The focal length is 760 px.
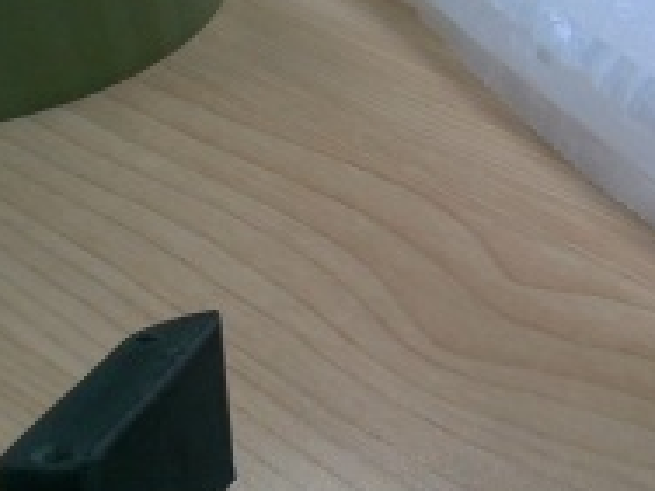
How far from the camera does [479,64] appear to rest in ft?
0.74

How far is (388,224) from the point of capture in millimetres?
182

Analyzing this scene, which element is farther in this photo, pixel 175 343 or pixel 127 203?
pixel 127 203

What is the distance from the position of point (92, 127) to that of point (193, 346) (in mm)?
145

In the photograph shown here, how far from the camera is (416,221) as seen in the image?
0.599 feet

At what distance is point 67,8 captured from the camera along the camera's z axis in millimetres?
216

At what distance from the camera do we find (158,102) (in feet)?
0.74

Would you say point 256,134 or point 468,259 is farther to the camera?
point 256,134

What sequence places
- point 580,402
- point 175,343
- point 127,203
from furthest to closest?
point 127,203, point 580,402, point 175,343

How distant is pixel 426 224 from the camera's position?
0.18 metres

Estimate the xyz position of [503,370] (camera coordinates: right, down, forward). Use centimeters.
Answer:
(3.5, 2.5, 14.8)

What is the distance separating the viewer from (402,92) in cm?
22.2

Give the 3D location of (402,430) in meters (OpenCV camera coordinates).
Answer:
(0.014, 0.035, 0.140)

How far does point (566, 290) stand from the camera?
0.16m

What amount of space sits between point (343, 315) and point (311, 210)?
0.116 ft

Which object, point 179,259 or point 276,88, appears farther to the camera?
point 276,88

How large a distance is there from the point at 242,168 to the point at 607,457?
0.384ft

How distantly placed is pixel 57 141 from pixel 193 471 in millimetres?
150

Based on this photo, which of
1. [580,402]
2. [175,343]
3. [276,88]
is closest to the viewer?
[175,343]

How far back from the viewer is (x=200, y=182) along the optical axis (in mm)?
199

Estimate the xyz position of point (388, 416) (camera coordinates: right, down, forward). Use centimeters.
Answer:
(1.2, 3.3, 14.3)

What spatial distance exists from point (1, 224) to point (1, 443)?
65 mm
